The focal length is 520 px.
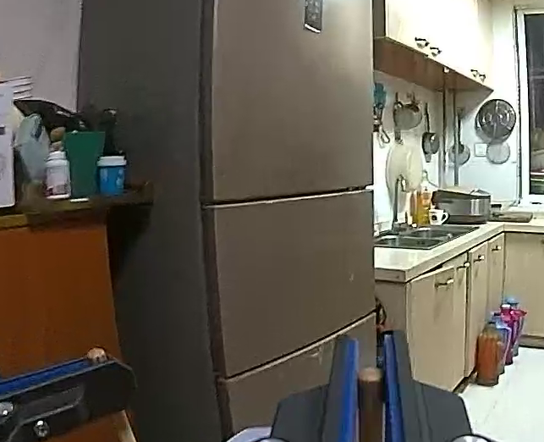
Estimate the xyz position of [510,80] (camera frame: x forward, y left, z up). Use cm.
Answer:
(315.0, -157.8, 96.2)

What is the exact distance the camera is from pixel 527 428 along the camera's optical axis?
6.393 feet

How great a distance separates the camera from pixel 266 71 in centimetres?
102.8

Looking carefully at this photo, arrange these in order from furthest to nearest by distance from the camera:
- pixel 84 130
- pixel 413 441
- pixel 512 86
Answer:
pixel 512 86 > pixel 84 130 > pixel 413 441

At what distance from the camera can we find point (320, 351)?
119.8cm

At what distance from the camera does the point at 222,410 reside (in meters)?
1.019

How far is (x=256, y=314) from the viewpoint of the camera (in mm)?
1045

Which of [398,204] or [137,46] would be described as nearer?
[137,46]

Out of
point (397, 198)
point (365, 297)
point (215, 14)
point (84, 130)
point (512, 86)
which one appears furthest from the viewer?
point (512, 86)

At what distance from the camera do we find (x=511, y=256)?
2.839m

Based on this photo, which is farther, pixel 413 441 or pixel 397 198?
pixel 397 198

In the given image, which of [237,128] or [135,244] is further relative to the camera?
[135,244]

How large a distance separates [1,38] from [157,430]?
3.462 feet

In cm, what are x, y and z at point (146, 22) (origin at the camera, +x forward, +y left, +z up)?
(109.1, 29.6, 44.0)

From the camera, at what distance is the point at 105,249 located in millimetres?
1066

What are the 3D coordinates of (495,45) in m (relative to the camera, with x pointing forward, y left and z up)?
(3.165, -1.483, 1.217)

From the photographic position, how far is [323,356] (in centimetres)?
120.3

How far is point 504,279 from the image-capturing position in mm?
2857

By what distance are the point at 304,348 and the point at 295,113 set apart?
0.524 m

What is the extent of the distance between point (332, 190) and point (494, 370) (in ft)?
5.881

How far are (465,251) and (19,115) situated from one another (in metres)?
1.959

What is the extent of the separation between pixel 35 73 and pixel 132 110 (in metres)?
0.367

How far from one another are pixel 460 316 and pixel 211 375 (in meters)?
1.576
